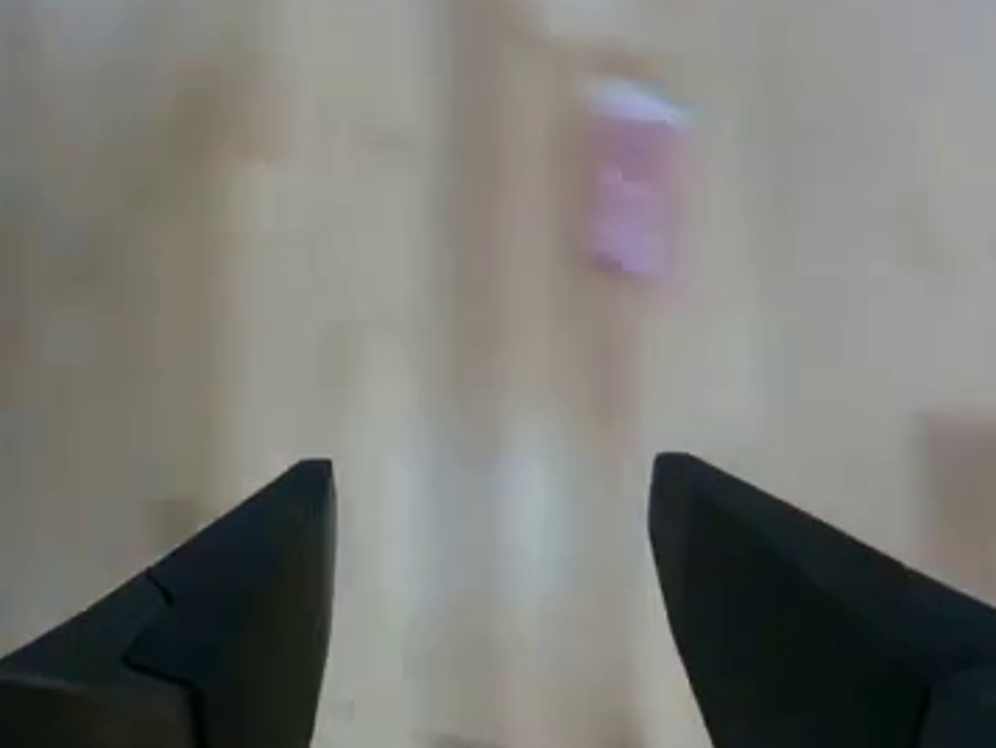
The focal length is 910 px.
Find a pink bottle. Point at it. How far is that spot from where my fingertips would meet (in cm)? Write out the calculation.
Where the fingertips would meet: pixel (492, 498), depth: about 11.0 cm
Pink bottle: pixel (629, 182), depth: about 33.3 cm
Ahead = object depth - fingertip depth = 33.3 - 11.0 = 22.3 cm
Right of the fingertips: about 7.1 cm
Down from the fingertips: about -7.7 cm
Total distance = sqrt(ahead^2 + right^2 + down^2) = sqrt(22.3^2 + 7.1^2 + (-7.7)^2) = 24.6 cm
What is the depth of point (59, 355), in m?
0.423
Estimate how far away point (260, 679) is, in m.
0.073
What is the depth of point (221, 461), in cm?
38.2
